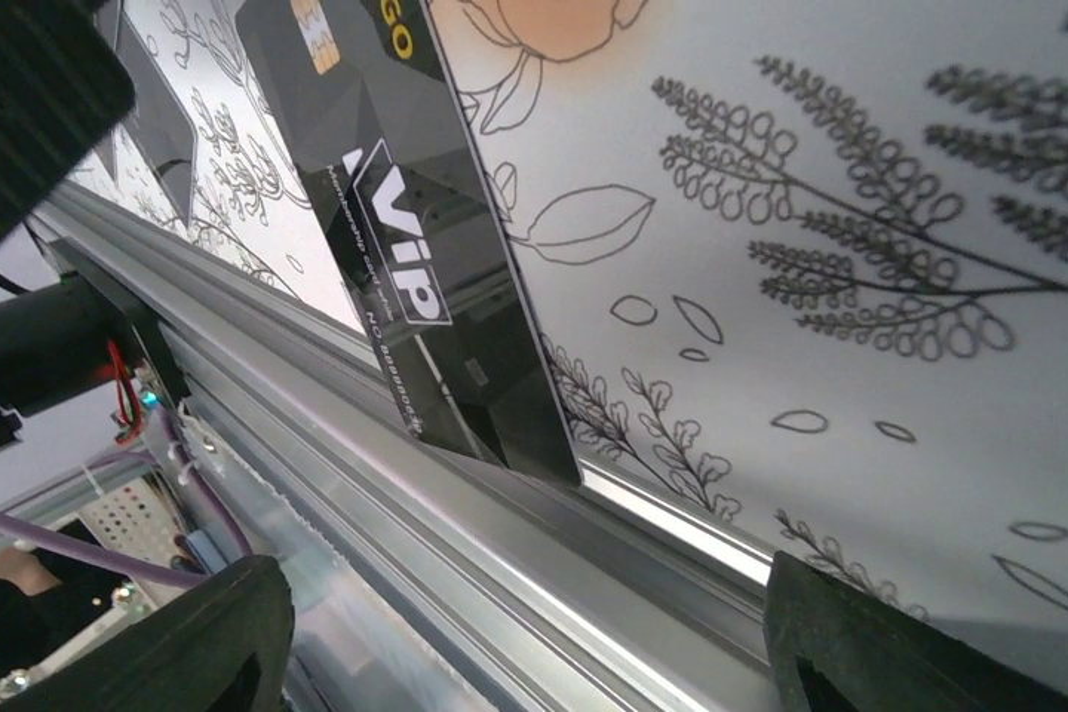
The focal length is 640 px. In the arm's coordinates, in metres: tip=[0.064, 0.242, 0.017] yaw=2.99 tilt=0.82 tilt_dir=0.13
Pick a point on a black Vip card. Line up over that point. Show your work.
Black Vip card: at (341, 52)
Spot straight below the gripper: (588, 542)
Error right in the picture ≈ -0.049 m
Error up in the picture ≈ 0.065 m
Picture right, in the arm's axes = (cos(yaw), sin(yaw)) = (cos(2.99), sin(2.99)) = (-0.989, 0.151)
Picture up, in the arm's axes = (-sin(yaw), cos(yaw)) = (-0.151, -0.989)
Move = error right · picture right + error up · picture up = -0.049 · (-0.989, 0.151) + 0.065 · (-0.151, -0.989) = (0.039, -0.072) m
Goal = tip + move = (0.064, 0.242) + (0.039, -0.072) = (0.103, 0.170) m
Length of the move = √(0.039² + (-0.072)²) = 0.082 m
Lined up before moving (within 0.02 m)? 0.082 ≥ 0.02, so no
